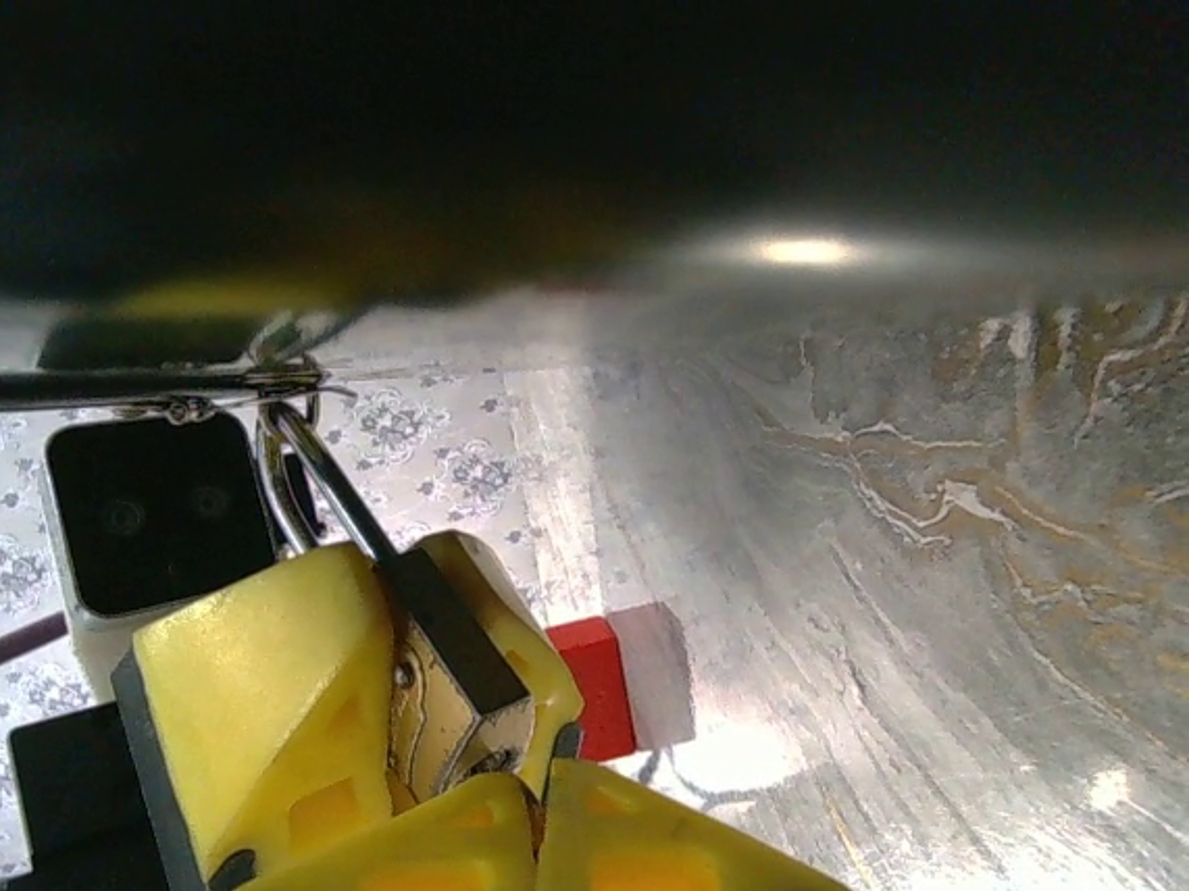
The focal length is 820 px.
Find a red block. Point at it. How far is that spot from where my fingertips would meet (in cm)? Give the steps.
Where the fingertips would meet: at (534, 808), depth ~ 9.3 cm
Red block: at (590, 646), depth ~ 36.0 cm
Forward = object depth - fingertip depth = 36.0 - 9.3 = 26.7 cm
Right of the fingertips ~ 2.8 cm
Down from the fingertips ~ 2.9 cm
Straight-line distance = sqrt(forward**2 + right**2 + down**2) = sqrt(26.7**2 + 2.8**2 + 2.9**2) = 27.0 cm
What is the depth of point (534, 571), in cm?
69.9
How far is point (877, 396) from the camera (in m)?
0.111
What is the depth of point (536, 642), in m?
0.110
